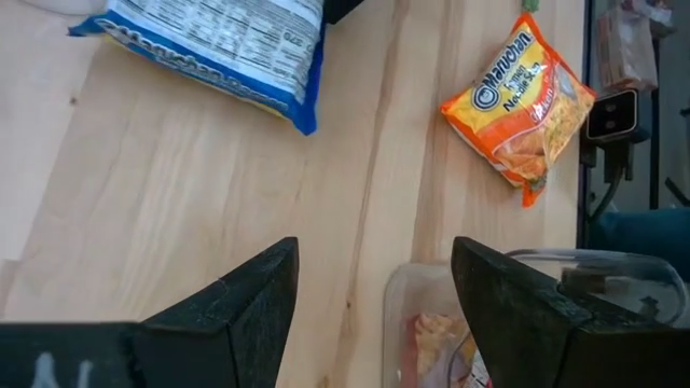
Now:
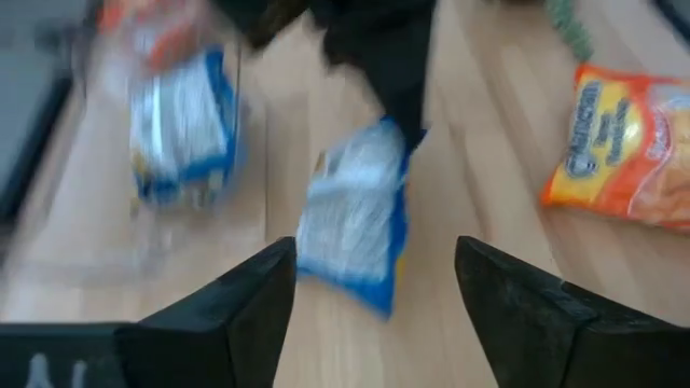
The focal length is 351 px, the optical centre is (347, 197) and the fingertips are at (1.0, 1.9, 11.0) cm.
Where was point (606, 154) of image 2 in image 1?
[508, 98]
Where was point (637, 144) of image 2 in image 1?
[529, 103]
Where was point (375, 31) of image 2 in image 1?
out of view
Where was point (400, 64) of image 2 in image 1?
out of view
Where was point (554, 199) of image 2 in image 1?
[449, 116]
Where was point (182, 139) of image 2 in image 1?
out of view
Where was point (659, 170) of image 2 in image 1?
[530, 131]
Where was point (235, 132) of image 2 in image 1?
out of view
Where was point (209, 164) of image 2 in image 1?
out of view
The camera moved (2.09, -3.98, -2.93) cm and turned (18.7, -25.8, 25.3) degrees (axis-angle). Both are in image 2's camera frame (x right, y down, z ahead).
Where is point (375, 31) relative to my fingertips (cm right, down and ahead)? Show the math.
Match in image 1: out of view, so can't triangulate
Depth by eye ≈ 17.6 cm
Right of the camera = (x − centre x) × depth / focal length = (375 − 347) × 17.6 / 351 = 1.4 cm
Down from the camera = (y − centre y) × depth / focal length = (31 − 197) × 17.6 / 351 = -8.3 cm
Offset = (right, down, depth) − fingertips = (1.4, -8.3, 17.6) − (1.0, 1.9, 11.0) = (0.4, -10.2, 6.6) cm
Would the fingertips close on that exact spot? no
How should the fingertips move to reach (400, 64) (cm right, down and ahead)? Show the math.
Match in image 1: out of view, so can't triangulate
Depth by eye ≈ 18.2 cm
Right of the camera = (x − centre x) × depth / focal length = (400 − 347) × 18.2 / 351 = 2.7 cm
Down from the camera = (y − centre y) × depth / focal length = (64 − 197) × 18.2 / 351 = -6.9 cm
Offset = (right, down, depth) − fingertips = (2.7, -6.9, 18.2) − (1.0, 1.9, 11.0) = (1.7, -8.8, 7.2) cm
Would the fingertips close on that exact spot? no
